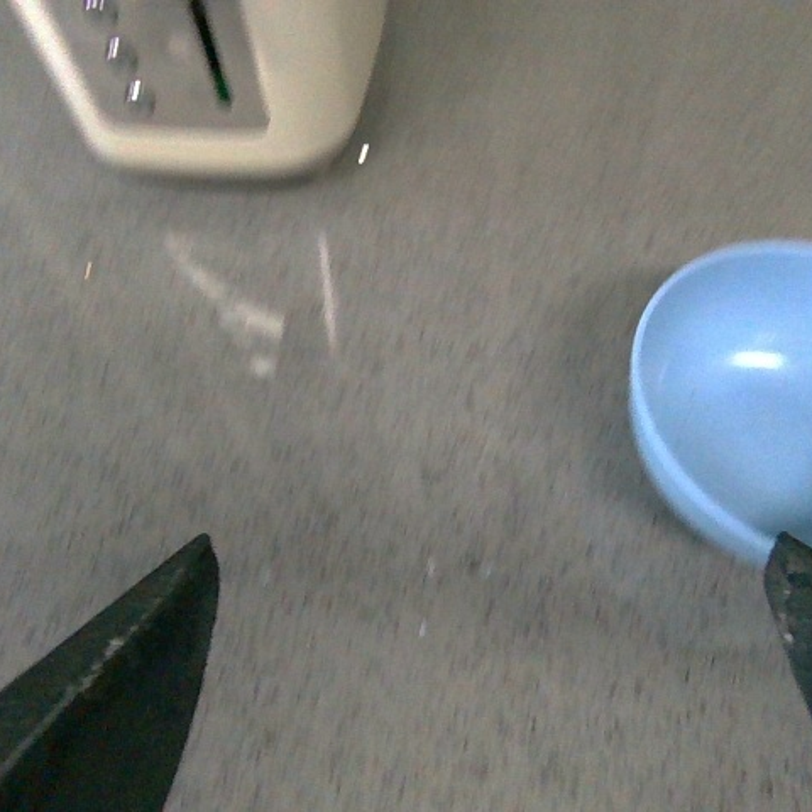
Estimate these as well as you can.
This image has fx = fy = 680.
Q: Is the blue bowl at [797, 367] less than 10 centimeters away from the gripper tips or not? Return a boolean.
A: false
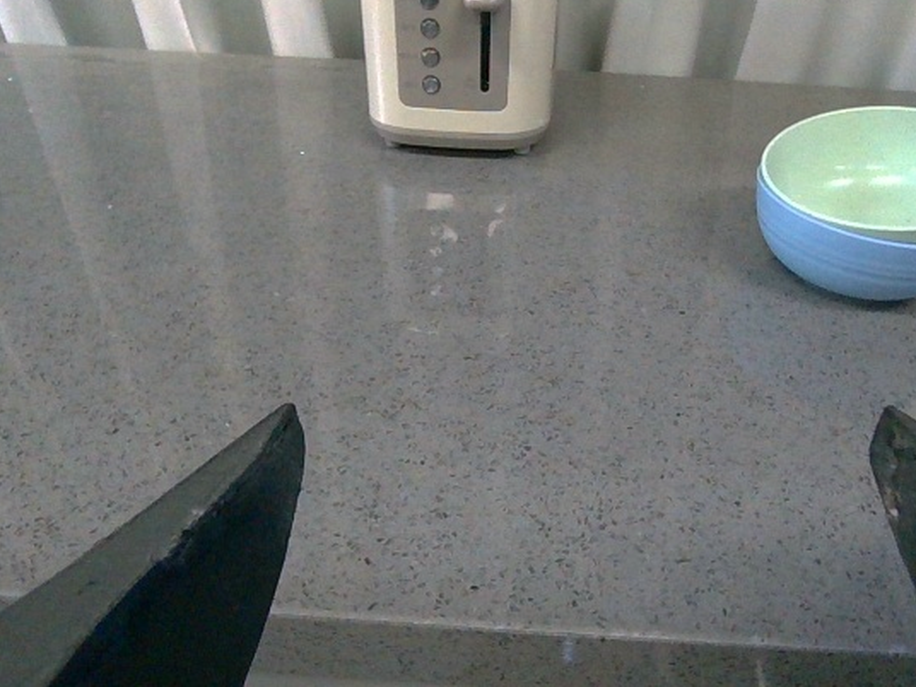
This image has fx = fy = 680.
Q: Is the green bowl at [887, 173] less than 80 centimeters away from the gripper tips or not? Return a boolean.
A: true
